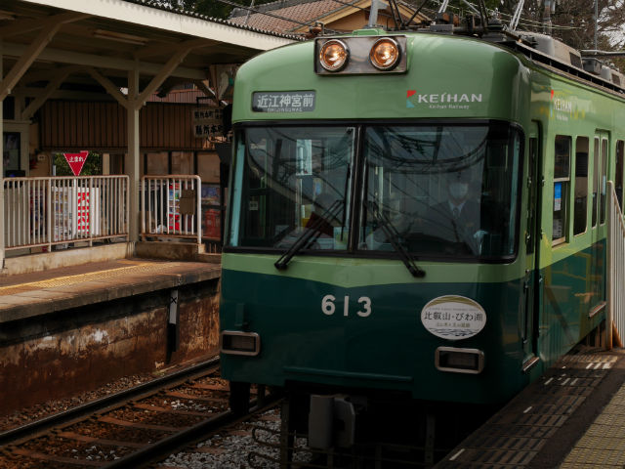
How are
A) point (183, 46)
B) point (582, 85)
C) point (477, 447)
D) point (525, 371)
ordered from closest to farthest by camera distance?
point (477, 447), point (525, 371), point (582, 85), point (183, 46)

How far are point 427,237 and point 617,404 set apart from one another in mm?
1751

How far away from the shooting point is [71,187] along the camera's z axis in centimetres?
1349

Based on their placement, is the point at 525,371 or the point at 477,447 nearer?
the point at 477,447

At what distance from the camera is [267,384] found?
6.54 meters

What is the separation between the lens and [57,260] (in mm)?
13414

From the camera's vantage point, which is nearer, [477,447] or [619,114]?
[477,447]

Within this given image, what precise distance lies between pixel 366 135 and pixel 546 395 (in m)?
2.26

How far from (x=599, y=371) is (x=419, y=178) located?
8.91ft

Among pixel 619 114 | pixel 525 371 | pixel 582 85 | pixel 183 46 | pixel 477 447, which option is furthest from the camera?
pixel 183 46

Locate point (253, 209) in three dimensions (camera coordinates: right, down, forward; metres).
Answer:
(-0.41, -0.17, 6.62)

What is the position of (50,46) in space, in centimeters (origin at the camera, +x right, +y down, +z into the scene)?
(-382, -274, 1401)

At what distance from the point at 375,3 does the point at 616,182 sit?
314 cm

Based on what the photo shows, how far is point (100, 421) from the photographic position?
30.9ft

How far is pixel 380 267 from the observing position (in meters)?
6.12

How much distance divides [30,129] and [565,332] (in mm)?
11637

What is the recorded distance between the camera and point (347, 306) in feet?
20.4

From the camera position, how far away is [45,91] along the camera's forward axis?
15.7 metres

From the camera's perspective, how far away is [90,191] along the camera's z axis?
13.9 m

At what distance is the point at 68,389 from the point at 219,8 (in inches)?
1180

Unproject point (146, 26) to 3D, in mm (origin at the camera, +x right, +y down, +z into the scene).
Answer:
(-2184, -2738, 12688)

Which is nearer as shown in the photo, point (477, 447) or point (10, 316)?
point (477, 447)

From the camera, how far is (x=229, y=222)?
6.72m
